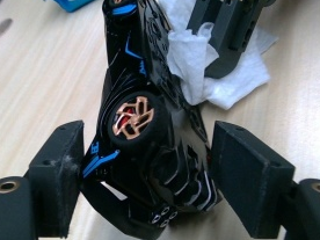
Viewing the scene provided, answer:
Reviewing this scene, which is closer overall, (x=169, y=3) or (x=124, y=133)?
(x=124, y=133)

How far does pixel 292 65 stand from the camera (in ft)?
0.522

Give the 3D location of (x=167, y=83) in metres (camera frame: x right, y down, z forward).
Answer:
(0.003, -0.014, 0.098)

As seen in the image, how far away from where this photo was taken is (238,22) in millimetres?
133

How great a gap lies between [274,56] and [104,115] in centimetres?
12.8

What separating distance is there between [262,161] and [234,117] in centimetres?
8.4

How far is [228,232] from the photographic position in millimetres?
123

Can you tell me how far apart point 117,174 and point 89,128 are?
0.389ft

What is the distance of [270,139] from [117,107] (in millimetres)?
94

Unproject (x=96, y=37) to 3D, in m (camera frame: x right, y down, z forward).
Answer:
(-0.064, -0.084, 0.250)

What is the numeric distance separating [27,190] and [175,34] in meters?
0.099

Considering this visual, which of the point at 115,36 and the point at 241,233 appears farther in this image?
the point at 241,233

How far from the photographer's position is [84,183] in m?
0.080

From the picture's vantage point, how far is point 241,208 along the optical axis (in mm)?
81

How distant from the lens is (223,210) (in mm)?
129

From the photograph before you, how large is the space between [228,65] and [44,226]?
0.389ft

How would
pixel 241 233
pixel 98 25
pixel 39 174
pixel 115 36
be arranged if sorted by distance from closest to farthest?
pixel 39 174, pixel 115 36, pixel 241 233, pixel 98 25

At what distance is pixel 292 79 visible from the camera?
15.4 centimetres

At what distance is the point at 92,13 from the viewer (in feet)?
0.922

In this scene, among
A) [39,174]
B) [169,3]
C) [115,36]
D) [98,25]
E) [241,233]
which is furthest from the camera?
[98,25]

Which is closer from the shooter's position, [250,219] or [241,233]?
[250,219]

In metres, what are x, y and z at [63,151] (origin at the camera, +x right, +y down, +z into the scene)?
(-0.029, 0.009, 0.072)

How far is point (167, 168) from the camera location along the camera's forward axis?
0.258ft
